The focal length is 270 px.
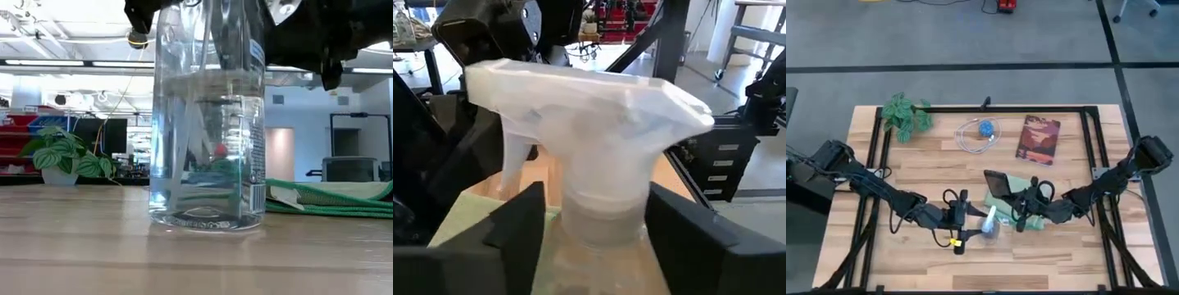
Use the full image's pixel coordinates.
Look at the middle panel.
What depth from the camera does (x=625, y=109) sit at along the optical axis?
0.08m

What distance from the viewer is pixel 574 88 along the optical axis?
8.4 cm

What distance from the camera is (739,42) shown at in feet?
11.18

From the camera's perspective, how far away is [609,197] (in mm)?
94

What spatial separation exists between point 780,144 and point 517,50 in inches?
107.21

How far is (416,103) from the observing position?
15.2 centimetres

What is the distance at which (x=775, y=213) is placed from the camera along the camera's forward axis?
157.7 cm

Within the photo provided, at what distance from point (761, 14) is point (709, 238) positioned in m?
3.93

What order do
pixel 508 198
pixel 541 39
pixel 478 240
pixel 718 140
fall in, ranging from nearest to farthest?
pixel 478 240 → pixel 541 39 → pixel 508 198 → pixel 718 140

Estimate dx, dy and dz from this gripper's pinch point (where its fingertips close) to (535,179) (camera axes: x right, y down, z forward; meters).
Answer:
(-0.093, 0.034, 0.330)

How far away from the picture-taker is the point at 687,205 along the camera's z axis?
83mm

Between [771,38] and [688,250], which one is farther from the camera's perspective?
[771,38]

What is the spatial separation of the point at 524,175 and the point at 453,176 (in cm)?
27.8

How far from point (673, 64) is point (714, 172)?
27.9cm

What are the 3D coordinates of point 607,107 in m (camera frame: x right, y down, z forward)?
(0.005, -0.012, 0.082)

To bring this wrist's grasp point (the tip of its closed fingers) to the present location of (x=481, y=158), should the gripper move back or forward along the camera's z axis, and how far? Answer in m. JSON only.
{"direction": "forward", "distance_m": 0.078}

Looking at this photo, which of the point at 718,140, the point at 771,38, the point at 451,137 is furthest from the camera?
the point at 771,38

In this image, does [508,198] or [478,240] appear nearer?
[478,240]

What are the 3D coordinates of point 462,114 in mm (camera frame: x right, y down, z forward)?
(-101, -26, 203)

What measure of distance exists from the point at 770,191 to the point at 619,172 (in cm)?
204.4

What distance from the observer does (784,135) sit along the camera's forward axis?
2.50 m

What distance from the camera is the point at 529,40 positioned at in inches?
7.90

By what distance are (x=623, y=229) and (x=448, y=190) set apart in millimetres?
130

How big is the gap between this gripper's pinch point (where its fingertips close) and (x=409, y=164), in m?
0.12

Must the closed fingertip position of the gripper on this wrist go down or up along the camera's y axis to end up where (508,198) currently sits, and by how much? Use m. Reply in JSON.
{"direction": "down", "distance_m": 0.058}

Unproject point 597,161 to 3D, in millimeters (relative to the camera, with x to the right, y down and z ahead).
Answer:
(2, 5, 91)

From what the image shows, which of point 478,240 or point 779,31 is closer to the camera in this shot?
point 478,240
